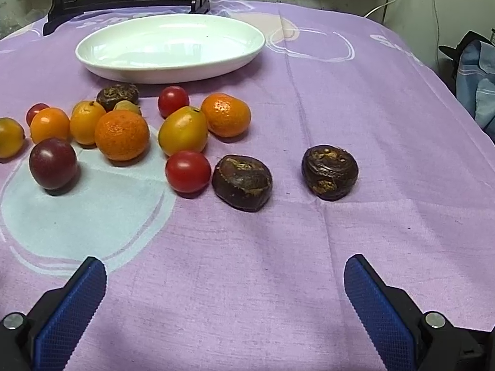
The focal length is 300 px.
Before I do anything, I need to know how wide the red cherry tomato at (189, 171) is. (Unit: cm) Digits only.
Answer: 3.0
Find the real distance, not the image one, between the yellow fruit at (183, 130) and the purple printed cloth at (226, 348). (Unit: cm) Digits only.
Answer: 14.6
